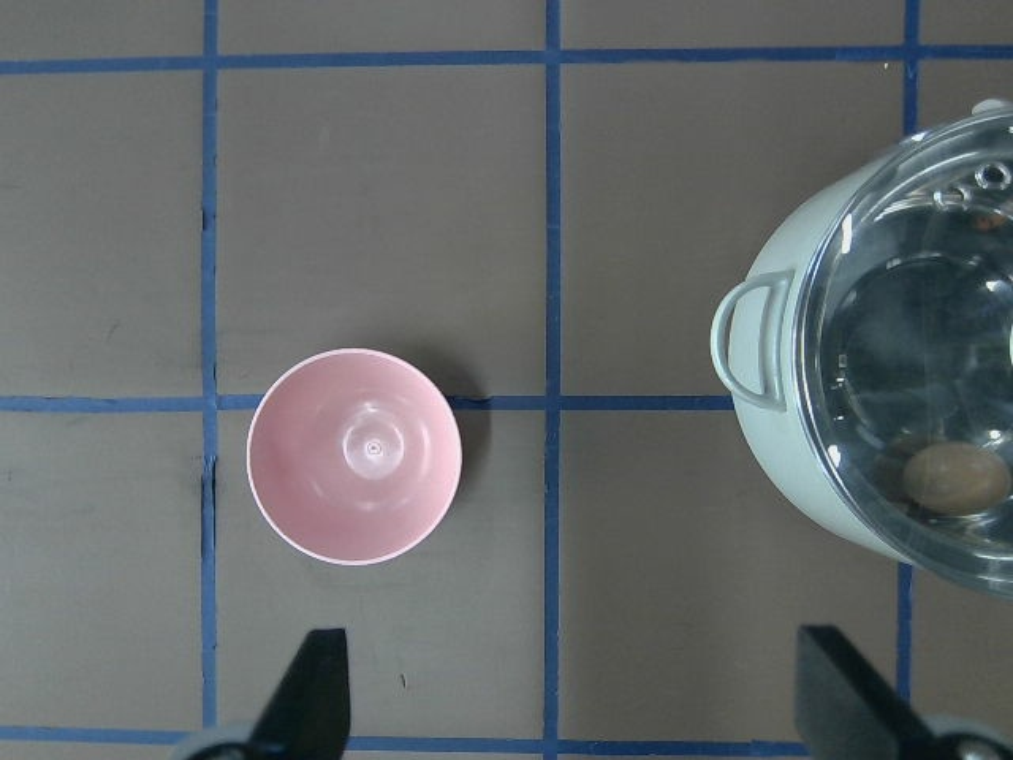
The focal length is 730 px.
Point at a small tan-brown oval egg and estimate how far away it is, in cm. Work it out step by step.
Location: (955, 478)
Endpoints: (957, 442), (957, 515)
Span in pixels = 515 - 442 = 73 px
True span ≈ 4.5 cm
Distance = focal length * true span / span in pixels = 730 * 4.5 / 73 = 45.0 cm
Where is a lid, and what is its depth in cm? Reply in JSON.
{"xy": [906, 304], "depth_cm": 45.4}
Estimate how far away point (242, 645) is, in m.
0.514
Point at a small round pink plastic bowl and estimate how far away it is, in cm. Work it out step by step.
Location: (353, 444)
Endpoints: (354, 349), (354, 564)
Span in pixels = 564 - 349 = 215 px
True span ≈ 13.4 cm
Distance = focal length * true span / span in pixels = 730 * 13.4 / 215 = 45.5 cm
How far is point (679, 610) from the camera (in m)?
0.502
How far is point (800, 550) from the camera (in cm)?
49.8
